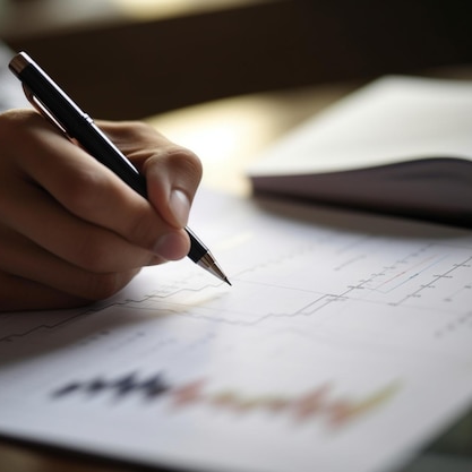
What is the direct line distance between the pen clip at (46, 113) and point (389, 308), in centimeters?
Looks like 16.8cm.
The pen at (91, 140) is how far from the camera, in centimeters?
I'd estimate 54.1cm.
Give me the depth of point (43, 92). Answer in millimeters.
About 543mm from the camera.
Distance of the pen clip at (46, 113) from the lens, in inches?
Roughly 21.8in.
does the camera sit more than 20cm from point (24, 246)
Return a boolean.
True
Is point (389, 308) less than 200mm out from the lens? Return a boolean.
False
